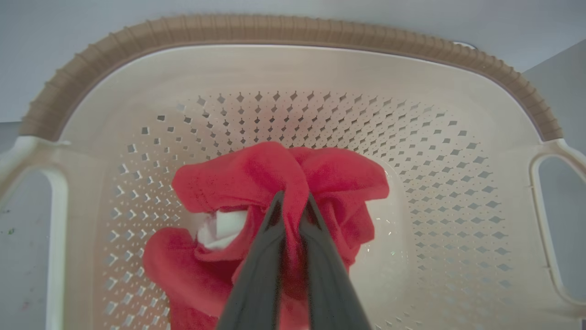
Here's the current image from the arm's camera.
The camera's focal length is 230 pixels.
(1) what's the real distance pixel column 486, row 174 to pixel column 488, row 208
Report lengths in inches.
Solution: Around 1.0 inches
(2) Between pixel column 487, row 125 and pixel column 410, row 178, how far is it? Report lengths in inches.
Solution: Around 3.1 inches
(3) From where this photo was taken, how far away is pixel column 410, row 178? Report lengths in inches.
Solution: Around 8.4 inches
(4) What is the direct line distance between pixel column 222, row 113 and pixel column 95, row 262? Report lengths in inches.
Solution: Around 4.7 inches
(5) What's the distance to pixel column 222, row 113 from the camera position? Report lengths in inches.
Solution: Around 6.1 inches
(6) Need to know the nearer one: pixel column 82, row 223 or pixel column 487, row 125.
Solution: Pixel column 82, row 223
